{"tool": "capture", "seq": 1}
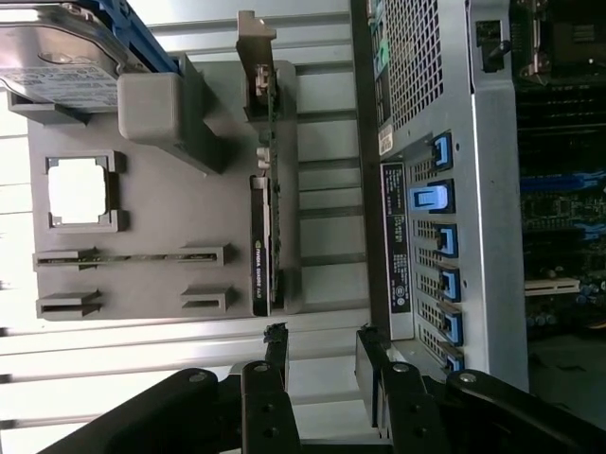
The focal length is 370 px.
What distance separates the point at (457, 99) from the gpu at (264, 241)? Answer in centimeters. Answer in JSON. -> {"answer_cm": 13.3}
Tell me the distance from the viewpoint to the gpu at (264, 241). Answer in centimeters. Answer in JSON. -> {"answer_cm": 23.3}
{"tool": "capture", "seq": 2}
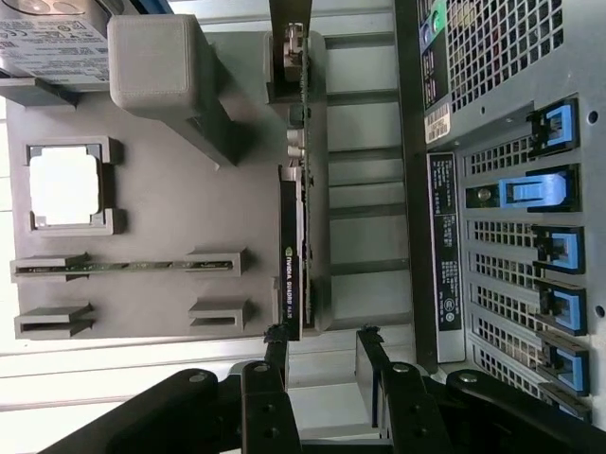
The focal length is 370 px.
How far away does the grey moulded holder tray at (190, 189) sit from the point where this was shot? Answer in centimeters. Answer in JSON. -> {"answer_cm": 25.6}
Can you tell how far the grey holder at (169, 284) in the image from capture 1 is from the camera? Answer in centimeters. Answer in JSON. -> {"answer_cm": 30.6}
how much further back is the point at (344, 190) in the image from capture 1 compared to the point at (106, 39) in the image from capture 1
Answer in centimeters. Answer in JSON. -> {"answer_cm": 13.5}
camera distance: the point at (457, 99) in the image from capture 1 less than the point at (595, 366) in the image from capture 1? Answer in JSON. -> {"answer": true}
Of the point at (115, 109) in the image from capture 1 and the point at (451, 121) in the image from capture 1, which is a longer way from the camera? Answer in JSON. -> {"answer": "point at (115, 109) in the image from capture 1"}
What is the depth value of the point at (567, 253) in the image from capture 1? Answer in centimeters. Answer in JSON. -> {"answer_cm": 29.7}
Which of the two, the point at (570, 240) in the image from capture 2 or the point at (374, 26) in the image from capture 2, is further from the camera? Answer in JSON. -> {"answer": "point at (374, 26) in the image from capture 2"}
